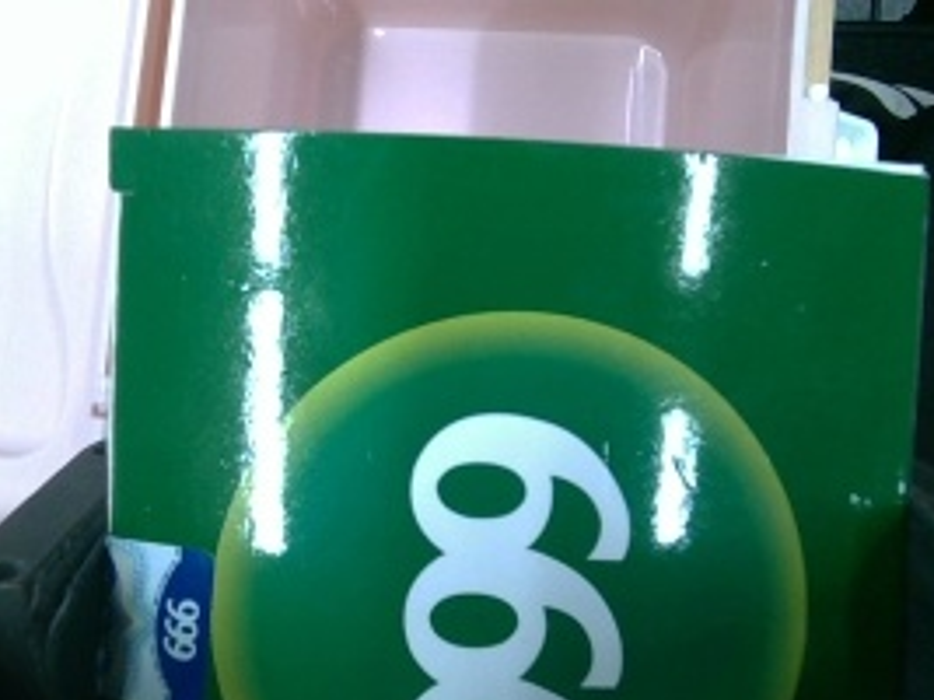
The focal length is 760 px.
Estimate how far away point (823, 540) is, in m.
0.073
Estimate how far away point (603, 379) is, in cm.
7.1
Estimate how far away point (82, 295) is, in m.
0.216
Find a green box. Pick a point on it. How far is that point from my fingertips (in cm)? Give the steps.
Where the fingertips would meet: at (463, 470), depth: about 11.4 cm
Green box: at (515, 404), depth: about 7.2 cm
Ahead = object depth - fingertip depth = 7.2 - 11.4 = -4.2 cm
Right of the fingertips: about 0.1 cm
Down from the fingertips: about -0.9 cm
Distance = sqrt(ahead^2 + right^2 + down^2) = sqrt((-4.2)^2 + 0.1^2 + (-0.9)^2) = 4.3 cm
